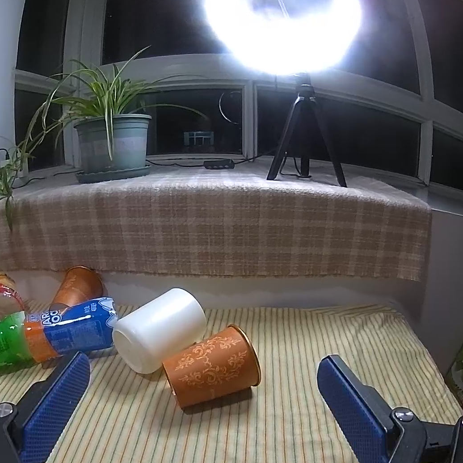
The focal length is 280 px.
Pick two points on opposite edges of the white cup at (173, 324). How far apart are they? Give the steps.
Physical span ≈ 11.7 cm
Opposite edges: (120, 355), (202, 308)
Apparent span = √((202 − 120)² + (355 − 308)²) = 95 px
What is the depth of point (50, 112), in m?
0.881
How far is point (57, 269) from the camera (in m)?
0.430
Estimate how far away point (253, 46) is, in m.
0.348
